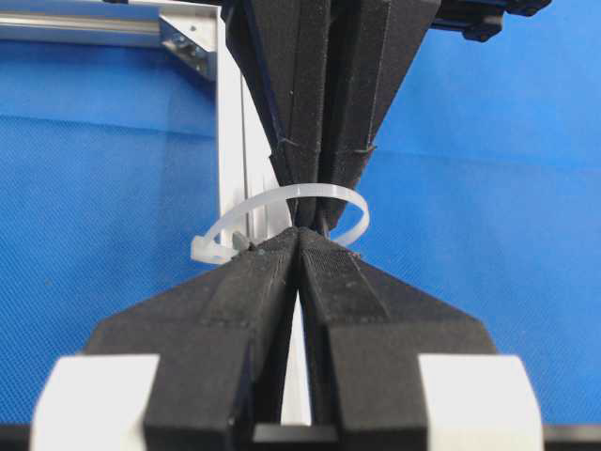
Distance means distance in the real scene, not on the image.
spatial distance pixel (514, 73) to pixel (580, 329) ... 7.2 in
line length pixel (440, 433) to pixel (369, 248) ... 8.5 in
camera-to-pixel (440, 433) distance ... 2.4 in
pixel (580, 329) depth value ... 10.4 in
pixel (152, 158) distance from viewpoint ... 11.3 in
pixel (369, 248) behind pixel (305, 207) (depth) ... 3.6 in
pixel (425, 132) depth value ... 13.0 in
pixel (514, 73) depth value ... 14.9 in
